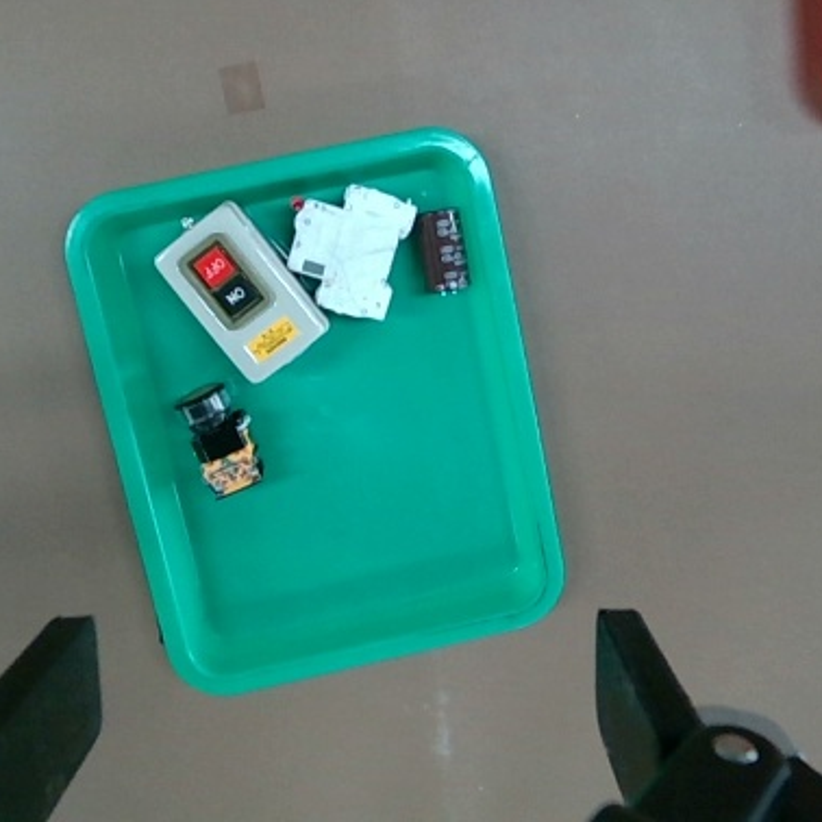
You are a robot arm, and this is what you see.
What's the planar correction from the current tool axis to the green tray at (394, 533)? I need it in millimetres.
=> Right by 2mm, then down by 124mm
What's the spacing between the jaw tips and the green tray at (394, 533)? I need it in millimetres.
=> Approx. 413mm
